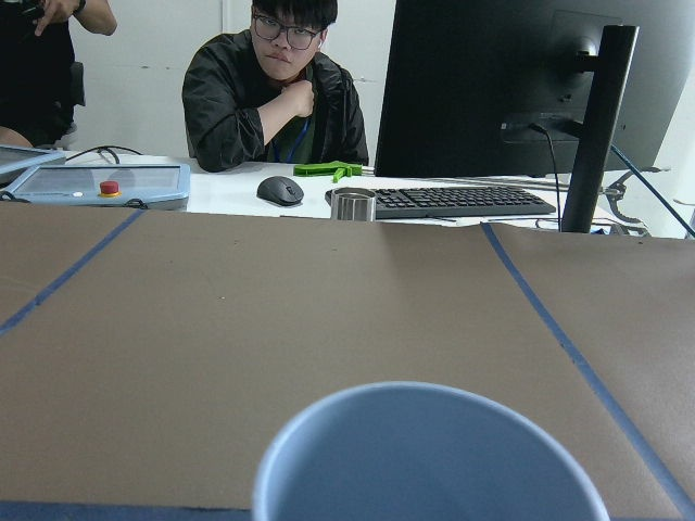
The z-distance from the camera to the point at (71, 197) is 819mm.
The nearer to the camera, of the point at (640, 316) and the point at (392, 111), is the point at (640, 316).
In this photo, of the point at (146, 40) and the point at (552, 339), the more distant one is the point at (146, 40).
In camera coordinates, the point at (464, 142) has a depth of 667mm.
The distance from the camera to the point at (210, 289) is 419mm.
